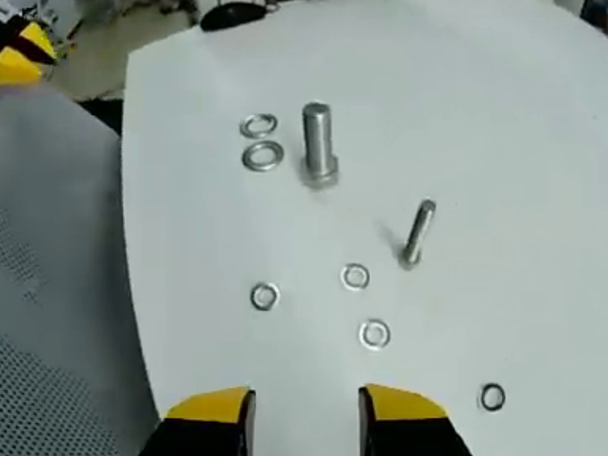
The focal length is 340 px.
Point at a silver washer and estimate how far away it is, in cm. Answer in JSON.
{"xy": [262, 155], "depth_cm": 28.5}
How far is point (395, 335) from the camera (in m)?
0.192
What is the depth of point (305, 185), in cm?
26.0
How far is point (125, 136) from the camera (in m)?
0.335
